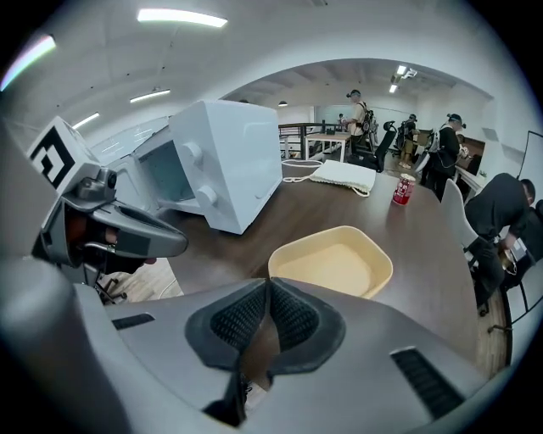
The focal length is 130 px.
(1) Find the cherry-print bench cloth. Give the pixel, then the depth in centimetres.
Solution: I can't spot any cherry-print bench cloth.
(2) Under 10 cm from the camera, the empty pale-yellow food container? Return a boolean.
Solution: false
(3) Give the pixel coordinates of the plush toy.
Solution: I can't spot any plush toy.
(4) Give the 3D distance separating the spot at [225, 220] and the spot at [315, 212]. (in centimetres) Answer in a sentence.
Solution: The real-world distance between the spot at [225, 220] and the spot at [315, 212] is approximately 21.4 cm.
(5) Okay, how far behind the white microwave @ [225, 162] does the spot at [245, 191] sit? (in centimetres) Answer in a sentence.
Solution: The additional distance from the camera to the spot at [245, 191], beyond the white microwave @ [225, 162], is 6.5 cm.
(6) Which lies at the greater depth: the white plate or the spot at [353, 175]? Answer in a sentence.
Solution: I can't spot any white plate.
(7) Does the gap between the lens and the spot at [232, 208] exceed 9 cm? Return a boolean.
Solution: true
